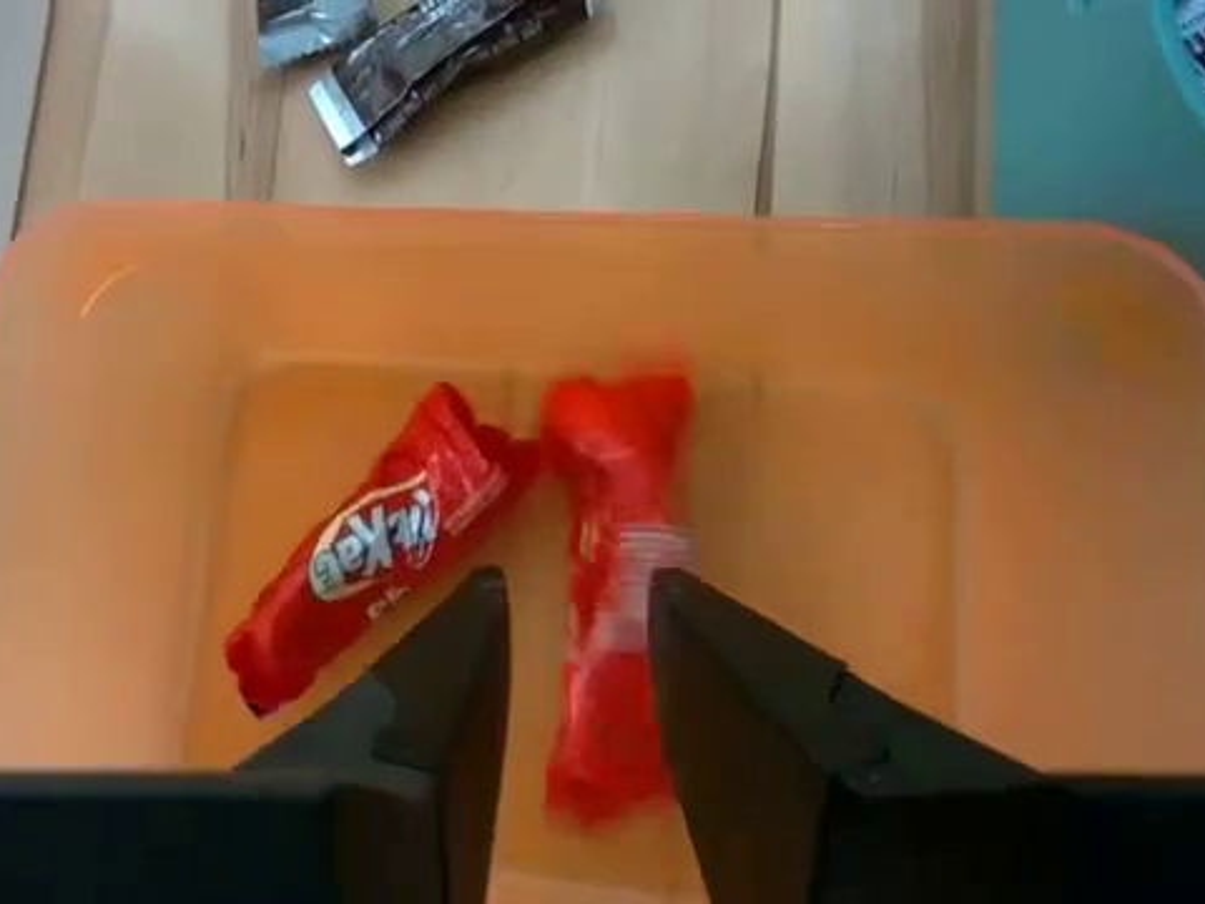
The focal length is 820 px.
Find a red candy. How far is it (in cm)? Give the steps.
Position in the image: (453, 473)
Edges: (251, 706), (490, 424)
Span in the image = sqrt((490 - 251)**2 + (706 - 424)**2) = 370 px
Actual span ~ 7.3 cm
Depth = focal length * actual span / span in the image = 820 * 7.3 / 370 = 16.2 cm
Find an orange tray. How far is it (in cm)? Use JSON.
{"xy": [960, 478], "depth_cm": 16.6}
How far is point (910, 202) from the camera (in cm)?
17.8
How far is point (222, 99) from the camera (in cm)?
20.9
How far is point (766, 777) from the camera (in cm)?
6.9
